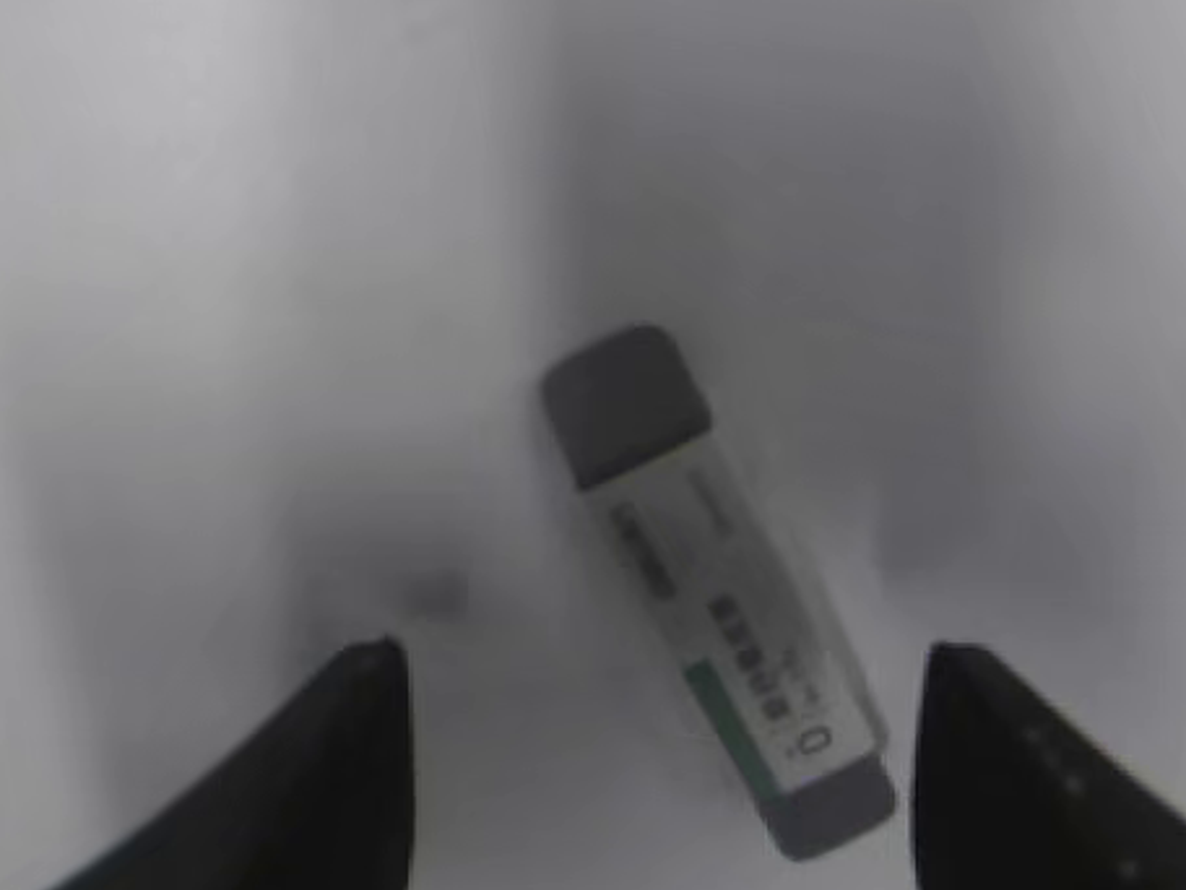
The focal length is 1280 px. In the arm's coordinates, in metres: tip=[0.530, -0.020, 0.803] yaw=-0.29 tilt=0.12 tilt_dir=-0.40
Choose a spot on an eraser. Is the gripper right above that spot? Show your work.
Eraser: at (716, 589)
Going straight down, the gripper lands at: (637, 625)
Error right in the image ≈ 0.009 m
Error up in the image ≈ 0.004 m
Image right, in the arm's axes = (cos(yaw), sin(yaw)) = (cos(-0.29), sin(-0.29)) = (0.958, -0.286)
Image up, in the arm's axes = (-sin(yaw), cos(yaw)) = (0.286, 0.958)
Move = error right × image right + error up × image up = 0.009 × (0.958, -0.286) + 0.004 × (0.286, 0.958) = (0.010, 0.001) m
Target = tip + move = (0.530, -0.020) + (0.010, 0.001) = (0.540, -0.019) m
Length of the move = √(0.010² + 0.001²) = 0.010 m
Lined up (within 0.02 m)? 0.010 < 0.02, so yes
